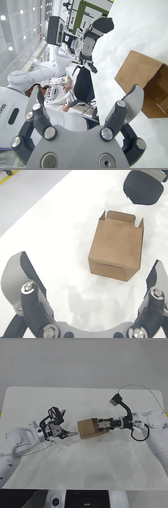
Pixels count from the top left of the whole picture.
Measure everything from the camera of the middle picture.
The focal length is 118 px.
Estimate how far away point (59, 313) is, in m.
0.219
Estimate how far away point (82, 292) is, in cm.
23.8
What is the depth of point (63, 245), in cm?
28.6
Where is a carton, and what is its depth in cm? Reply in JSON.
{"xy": [117, 246], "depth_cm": 19.3}
